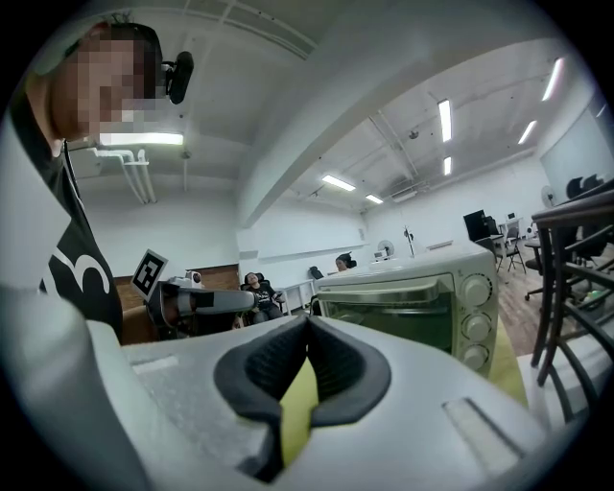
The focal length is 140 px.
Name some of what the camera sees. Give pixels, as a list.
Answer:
- oven (413, 307)

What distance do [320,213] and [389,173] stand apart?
105.13 inches

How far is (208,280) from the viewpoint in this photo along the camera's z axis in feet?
7.999

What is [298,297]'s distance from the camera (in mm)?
3595

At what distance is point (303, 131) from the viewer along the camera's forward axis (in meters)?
1.273

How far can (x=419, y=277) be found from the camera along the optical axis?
21.8cm

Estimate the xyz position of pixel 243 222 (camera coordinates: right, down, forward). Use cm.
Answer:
(-130.4, -42.1, 272.2)

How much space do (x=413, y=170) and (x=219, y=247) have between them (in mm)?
6148

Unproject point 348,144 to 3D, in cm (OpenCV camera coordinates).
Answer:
(89.8, -223.0, 278.8)

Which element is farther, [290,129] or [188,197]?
[188,197]

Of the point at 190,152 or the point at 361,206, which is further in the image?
the point at 361,206

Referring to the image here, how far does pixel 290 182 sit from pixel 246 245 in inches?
68.09

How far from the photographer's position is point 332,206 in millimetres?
5107

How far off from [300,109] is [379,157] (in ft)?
9.926

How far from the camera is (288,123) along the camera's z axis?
1.439m

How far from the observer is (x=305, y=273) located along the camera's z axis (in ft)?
12.568

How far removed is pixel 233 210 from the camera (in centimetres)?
298.3

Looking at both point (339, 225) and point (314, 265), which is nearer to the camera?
point (314, 265)
